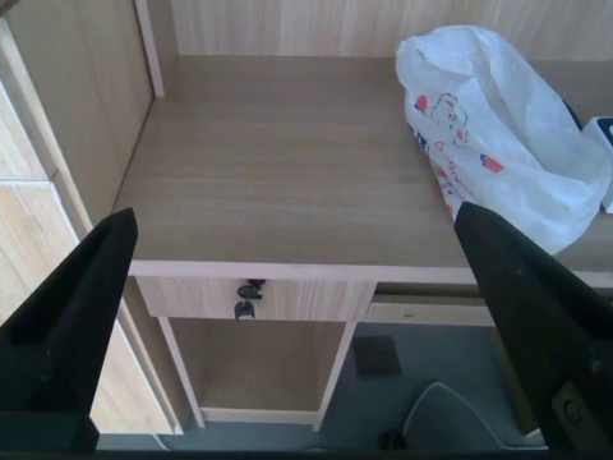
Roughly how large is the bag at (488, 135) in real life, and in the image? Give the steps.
Real size ≈ 29.5 cm
Opposite edges: (406, 40), (576, 238)
Size in the image = sqrt((576 - 406)^2 + (238 - 40)^2) = 261 px
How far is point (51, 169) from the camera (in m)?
0.371
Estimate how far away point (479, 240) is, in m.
0.118
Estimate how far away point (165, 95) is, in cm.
63.7
